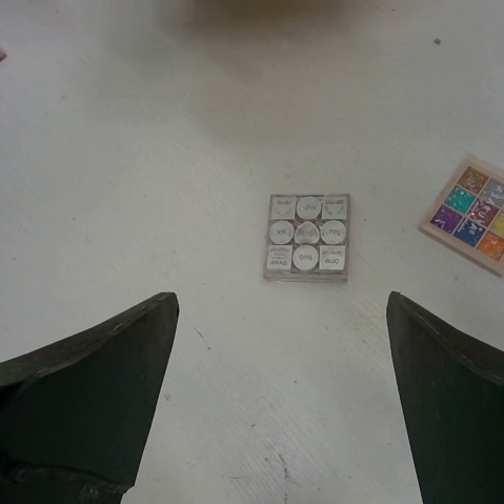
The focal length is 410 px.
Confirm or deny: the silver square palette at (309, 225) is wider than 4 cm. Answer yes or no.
Yes.
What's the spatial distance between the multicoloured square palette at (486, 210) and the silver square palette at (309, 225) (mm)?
134 mm.
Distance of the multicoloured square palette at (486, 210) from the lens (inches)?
12.1 in.
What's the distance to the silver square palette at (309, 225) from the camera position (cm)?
32.4 cm.
